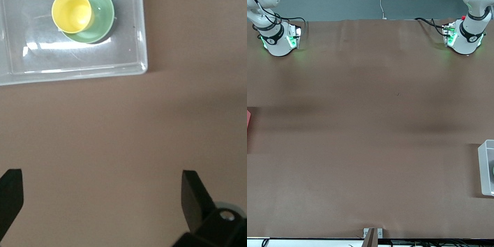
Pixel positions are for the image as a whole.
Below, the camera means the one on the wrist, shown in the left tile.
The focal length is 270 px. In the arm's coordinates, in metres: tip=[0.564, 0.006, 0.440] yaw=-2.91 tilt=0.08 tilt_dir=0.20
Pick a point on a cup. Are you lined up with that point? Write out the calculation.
Cup: pixel (72, 10)
Where the gripper would land: (130, 95)
Gap right in the image ~ -0.106 m
Gap up in the image ~ 0.174 m
Image right, in the arm's axes = (cos(yaw), sin(yaw)) = (cos(-2.91), sin(-2.91)) = (-0.973, -0.230)
Image up, in the arm's axes = (-sin(yaw), cos(yaw)) = (0.230, -0.973)
Move = gap right * image right + gap up * image up = -0.106 * (-0.973, -0.230) + 0.174 * (0.230, -0.973) = (0.143, -0.145) m
Target = tip + move = (0.564, 0.006) + (0.143, -0.145) = (0.707, -0.139) m
Distance to move = sqrt(0.143**2 + (-0.145)**2) = 0.204 m
Lined up (within 0.02 m)? 0.204 >= 0.02, so no
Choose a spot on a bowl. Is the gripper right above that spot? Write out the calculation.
Bowl: pixel (102, 19)
Where the gripper would land: (130, 95)
Gap right in the image ~ -0.052 m
Gap up in the image ~ 0.160 m
Image right, in the arm's axes = (cos(yaw), sin(yaw)) = (cos(-2.91), sin(-2.91)) = (-0.973, -0.230)
Image up, in the arm's axes = (-sin(yaw), cos(yaw)) = (0.230, -0.973)
Move = gap right * image right + gap up * image up = -0.052 * (-0.973, -0.230) + 0.160 * (0.230, -0.973) = (0.087, -0.144) m
Target = tip + move = (0.564, 0.006) + (0.087, -0.144) = (0.651, -0.138) m
Distance to move = sqrt(0.087**2 + (-0.144)**2) = 0.168 m
Lined up (within 0.02 m)? 0.168 >= 0.02, so no
